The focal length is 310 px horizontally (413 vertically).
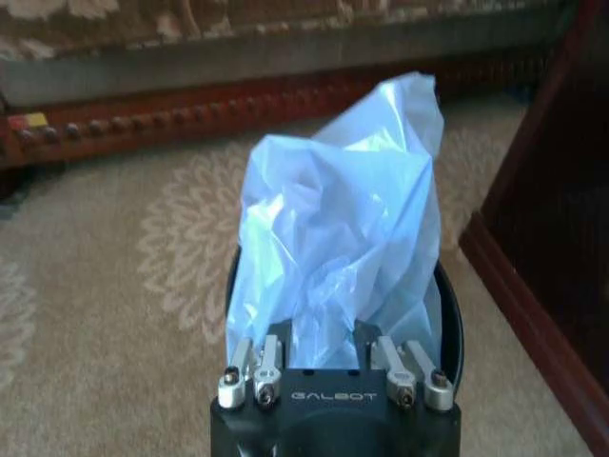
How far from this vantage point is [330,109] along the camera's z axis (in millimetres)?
780

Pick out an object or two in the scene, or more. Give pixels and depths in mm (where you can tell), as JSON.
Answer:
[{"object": "trash bin", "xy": [451, 315], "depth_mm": 297}, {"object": "garbage bag", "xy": [343, 229]}]

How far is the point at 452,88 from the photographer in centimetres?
88.9

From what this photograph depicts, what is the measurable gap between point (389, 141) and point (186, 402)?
0.423 meters

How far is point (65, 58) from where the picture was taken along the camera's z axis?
0.497m

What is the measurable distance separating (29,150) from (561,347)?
1.003 m

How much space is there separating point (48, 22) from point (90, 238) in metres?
0.304

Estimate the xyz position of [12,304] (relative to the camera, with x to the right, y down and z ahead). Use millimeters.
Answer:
(-525, 96, 543)

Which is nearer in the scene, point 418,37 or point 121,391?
point 121,391

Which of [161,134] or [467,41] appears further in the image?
[467,41]

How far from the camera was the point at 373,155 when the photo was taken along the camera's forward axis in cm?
26.5

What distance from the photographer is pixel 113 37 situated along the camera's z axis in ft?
1.611

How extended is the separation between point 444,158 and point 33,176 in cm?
102.7

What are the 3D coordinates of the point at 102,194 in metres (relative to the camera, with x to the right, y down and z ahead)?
(-0.466, -0.062, 0.690)

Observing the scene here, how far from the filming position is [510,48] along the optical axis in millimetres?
903

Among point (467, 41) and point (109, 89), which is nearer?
point (109, 89)

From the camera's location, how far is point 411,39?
0.771 m

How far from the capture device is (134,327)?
537 millimetres
